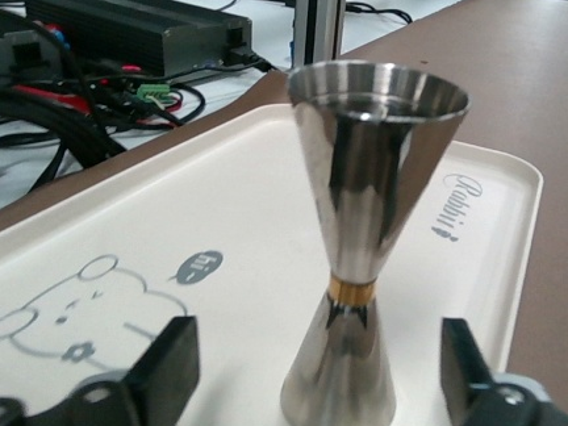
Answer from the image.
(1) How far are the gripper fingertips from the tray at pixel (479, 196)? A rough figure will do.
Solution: 8 inches
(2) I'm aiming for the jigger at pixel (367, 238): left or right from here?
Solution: right
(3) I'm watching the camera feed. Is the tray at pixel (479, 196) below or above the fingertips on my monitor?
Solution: above
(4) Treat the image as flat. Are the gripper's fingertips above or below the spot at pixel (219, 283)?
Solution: below
